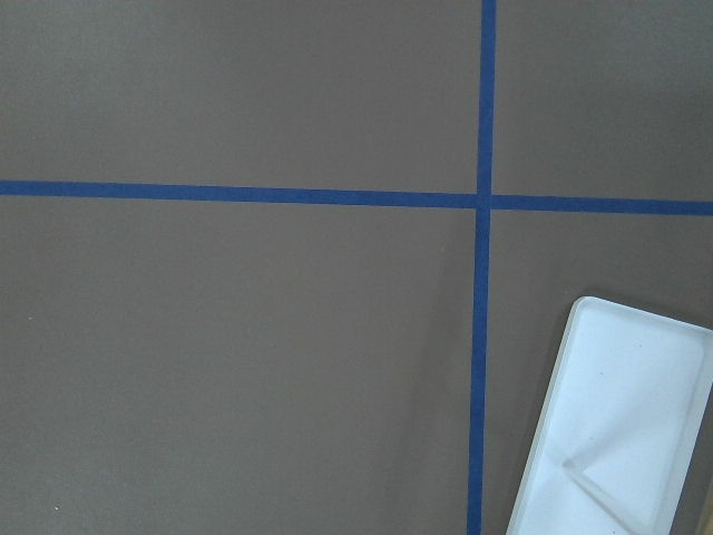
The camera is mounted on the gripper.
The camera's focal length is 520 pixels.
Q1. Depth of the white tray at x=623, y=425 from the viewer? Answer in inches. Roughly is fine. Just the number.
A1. 14

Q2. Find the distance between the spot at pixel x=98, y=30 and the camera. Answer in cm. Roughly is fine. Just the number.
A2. 35

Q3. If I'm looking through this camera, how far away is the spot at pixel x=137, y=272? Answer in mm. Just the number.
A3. 352

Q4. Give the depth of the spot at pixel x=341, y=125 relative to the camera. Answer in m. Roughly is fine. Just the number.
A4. 0.35

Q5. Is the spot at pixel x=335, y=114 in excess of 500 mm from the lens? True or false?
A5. false

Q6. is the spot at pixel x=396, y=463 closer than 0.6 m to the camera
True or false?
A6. true

